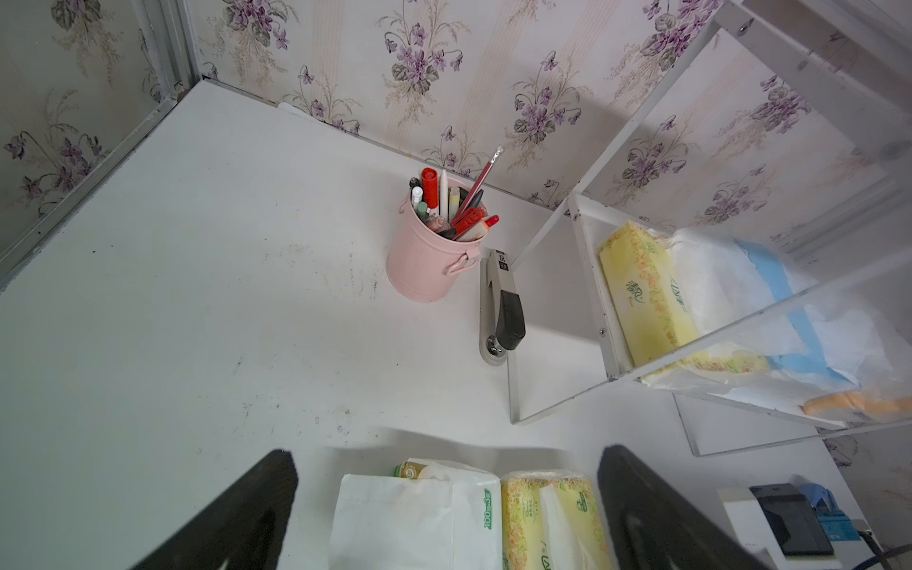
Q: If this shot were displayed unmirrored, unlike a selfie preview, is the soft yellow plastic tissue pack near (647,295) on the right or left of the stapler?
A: Right.
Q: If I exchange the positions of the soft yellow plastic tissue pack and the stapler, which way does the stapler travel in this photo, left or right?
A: Right.
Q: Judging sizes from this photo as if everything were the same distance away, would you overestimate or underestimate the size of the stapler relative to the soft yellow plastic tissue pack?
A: Underestimate.
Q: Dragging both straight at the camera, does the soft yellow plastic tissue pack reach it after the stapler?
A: No.
